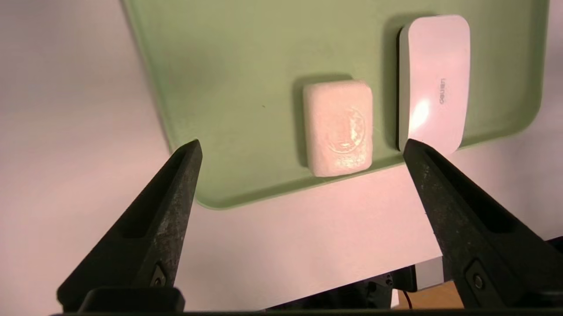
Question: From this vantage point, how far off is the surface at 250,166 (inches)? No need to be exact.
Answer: 11 inches

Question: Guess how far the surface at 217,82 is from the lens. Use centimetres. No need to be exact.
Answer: 25 centimetres

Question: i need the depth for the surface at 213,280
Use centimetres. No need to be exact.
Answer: 31 centimetres

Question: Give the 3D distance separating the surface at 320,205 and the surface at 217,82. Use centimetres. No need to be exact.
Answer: 16 centimetres

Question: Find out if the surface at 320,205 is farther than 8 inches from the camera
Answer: yes

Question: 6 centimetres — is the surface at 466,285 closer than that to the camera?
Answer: no

